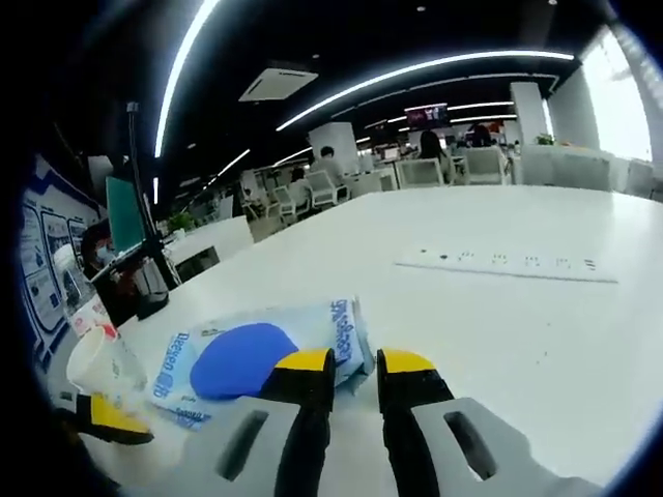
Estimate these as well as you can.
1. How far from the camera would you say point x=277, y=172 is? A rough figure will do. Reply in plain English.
Estimated at 448 cm.
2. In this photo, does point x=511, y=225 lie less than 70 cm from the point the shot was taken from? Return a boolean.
true
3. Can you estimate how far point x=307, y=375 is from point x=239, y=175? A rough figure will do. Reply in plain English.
The distance is about 527 cm.
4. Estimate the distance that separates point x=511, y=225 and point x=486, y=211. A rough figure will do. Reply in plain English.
Somewhere around 10 cm.
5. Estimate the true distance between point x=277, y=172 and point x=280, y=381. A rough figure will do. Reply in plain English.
Looks like 505 cm.
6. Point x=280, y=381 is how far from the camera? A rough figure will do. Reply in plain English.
That's 7 cm.
